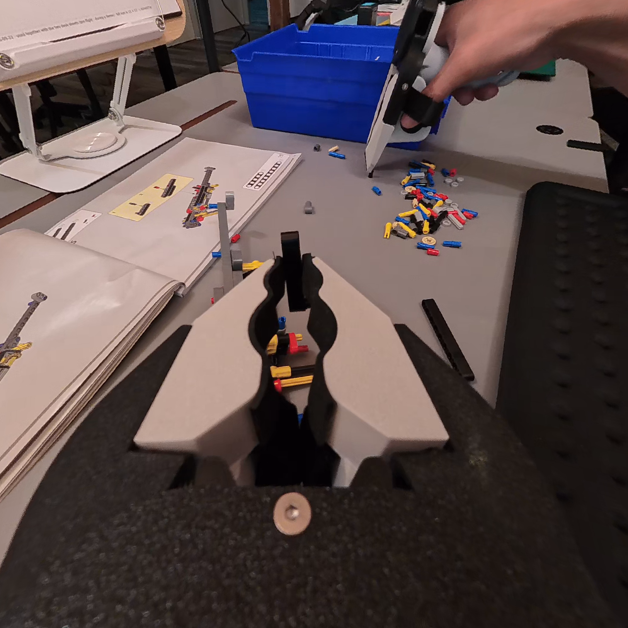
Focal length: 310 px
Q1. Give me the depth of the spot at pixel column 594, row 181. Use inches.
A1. That's 15.0 inches.

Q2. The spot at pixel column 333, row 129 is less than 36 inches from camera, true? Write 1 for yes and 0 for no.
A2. 1

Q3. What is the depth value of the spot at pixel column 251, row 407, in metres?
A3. 0.071 metres.

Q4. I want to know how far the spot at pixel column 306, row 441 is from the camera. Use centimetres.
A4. Maybe 19.3 centimetres.

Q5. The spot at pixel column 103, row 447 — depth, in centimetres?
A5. Roughly 6.2 centimetres from the viewpoint.

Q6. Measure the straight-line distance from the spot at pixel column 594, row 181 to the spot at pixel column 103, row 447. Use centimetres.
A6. Around 52.4 centimetres.

